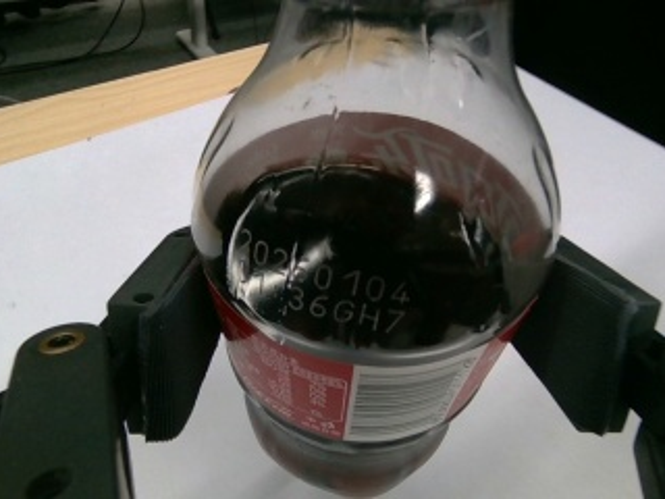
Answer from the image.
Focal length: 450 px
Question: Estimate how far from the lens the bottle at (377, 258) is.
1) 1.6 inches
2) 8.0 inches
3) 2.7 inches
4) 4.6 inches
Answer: 3

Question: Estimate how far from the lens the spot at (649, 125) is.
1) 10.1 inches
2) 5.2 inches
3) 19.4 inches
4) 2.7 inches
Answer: 3

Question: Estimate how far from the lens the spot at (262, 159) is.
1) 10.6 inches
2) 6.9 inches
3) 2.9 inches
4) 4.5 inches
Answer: 3

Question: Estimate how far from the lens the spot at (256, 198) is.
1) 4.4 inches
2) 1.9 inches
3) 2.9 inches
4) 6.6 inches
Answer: 3

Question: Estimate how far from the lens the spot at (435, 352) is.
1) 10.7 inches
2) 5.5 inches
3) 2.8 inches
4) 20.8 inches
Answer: 3

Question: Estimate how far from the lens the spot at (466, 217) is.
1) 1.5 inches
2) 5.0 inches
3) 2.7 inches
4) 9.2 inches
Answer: 3

